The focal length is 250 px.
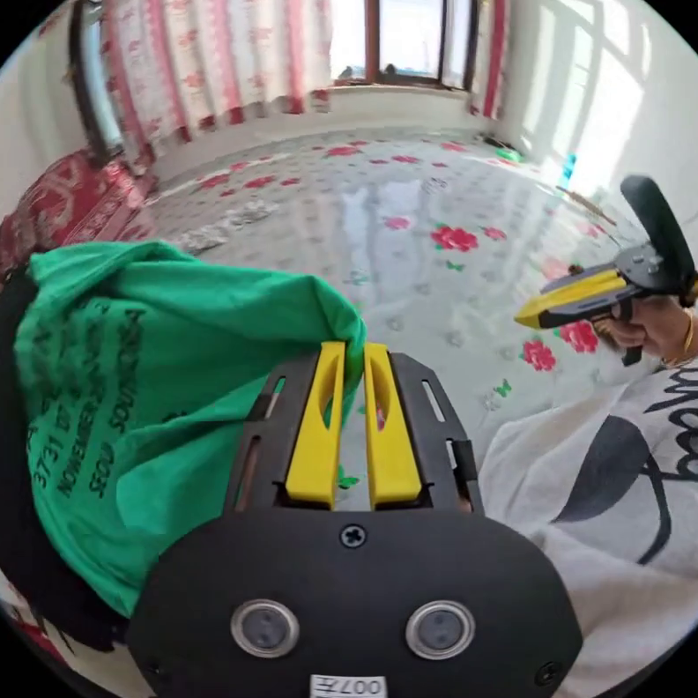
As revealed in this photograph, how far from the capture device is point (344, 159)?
1.084 meters

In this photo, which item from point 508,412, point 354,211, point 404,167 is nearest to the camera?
point 508,412

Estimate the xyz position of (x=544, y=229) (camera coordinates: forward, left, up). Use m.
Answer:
(0.686, -0.730, 0.447)

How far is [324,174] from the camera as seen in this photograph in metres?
0.956

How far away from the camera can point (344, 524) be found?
4.9 centimetres

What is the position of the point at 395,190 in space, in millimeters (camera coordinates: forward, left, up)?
(822, -173, 603)

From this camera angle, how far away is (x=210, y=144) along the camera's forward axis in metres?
1.198

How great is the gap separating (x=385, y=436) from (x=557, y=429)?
44.0cm

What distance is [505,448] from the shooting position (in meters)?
0.321

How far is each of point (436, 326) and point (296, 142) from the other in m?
1.743

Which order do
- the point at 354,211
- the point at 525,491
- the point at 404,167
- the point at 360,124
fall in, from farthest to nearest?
the point at 360,124 > the point at 404,167 > the point at 354,211 > the point at 525,491

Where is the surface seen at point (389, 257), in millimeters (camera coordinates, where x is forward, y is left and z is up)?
(588, -102, 228)

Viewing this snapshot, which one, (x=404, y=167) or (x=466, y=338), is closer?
(x=466, y=338)

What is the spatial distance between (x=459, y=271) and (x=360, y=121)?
1.655 meters

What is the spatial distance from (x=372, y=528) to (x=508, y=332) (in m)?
0.513

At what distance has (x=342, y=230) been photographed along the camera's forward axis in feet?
2.220

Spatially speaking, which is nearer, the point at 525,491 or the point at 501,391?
the point at 525,491

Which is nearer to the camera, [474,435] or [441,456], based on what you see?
[441,456]

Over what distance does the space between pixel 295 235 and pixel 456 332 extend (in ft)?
1.732

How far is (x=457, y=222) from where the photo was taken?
0.684m

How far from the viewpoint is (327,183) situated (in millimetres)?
895

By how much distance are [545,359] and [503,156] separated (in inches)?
68.94

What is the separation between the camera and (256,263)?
623 mm
